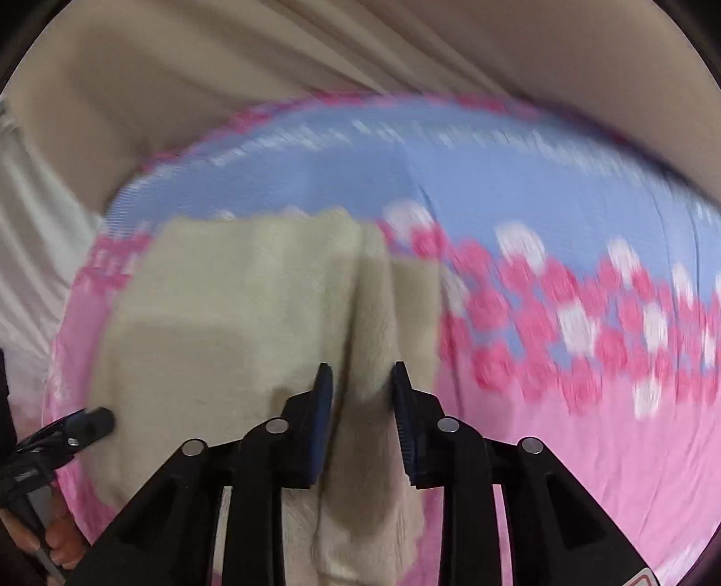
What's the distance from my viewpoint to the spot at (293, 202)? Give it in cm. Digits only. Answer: 26.0
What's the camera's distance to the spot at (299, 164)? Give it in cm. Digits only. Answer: 28.5
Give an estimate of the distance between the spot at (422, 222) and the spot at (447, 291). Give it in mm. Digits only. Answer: 63
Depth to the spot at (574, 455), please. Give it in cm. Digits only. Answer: 12.2
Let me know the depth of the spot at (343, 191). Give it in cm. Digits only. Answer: 25.0
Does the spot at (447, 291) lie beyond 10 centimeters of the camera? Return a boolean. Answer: True
